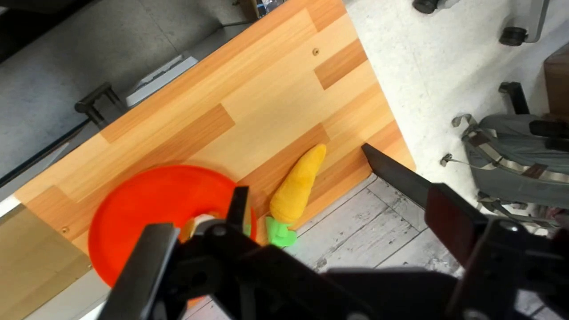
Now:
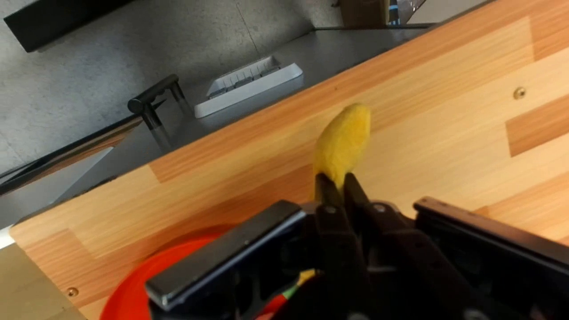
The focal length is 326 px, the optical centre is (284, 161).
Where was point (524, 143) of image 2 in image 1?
[328, 80]
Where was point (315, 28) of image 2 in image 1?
[223, 25]
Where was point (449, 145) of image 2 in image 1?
[285, 89]
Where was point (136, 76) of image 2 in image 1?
[72, 92]
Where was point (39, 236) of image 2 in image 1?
[35, 194]
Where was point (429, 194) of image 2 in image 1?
[283, 121]
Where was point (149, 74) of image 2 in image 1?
[84, 87]
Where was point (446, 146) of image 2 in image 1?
[284, 90]
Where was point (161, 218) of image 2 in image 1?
[116, 166]
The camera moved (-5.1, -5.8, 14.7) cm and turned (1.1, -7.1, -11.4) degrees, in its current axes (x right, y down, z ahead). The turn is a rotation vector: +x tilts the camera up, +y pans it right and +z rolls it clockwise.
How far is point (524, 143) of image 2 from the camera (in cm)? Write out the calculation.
Same point in image 1: (328, 80)
Lens distortion: small
Without the rotation = (328, 80) rotated by (-1.1, 7.1, 11.4) degrees = (385, 99)
Parallax in x = 385 - 524 = -139 px
Pixels from centre = 385 - 284 = 101 px
Depth = (focal length * move right - pixels from centre * move ahead) / parallax = (326 * (-5.1) - 101 * 14.7) / (-139) = (-1662.6 - 1484.7) / (-139) = -3147.3 / (-139) = 22.6 cm
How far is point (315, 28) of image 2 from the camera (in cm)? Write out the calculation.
Same point in image 1: (223, 25)
Lens distortion: small
Without the rotation = (223, 25) rotated by (-1.1, 7.1, 11.4) degrees = (291, 28)
Parallax in x = 291 - 315 = -24 px
Pixels from centre = 291 - 284 = 7 px
Depth = (focal length * move right - pixels from centre * move ahead) / parallax = (326 * (-5.1) - 7 * 14.7) / (-24) = (-1662.6 - 102.9) / (-24) = -1765.5 / (-24) = 73.6 cm
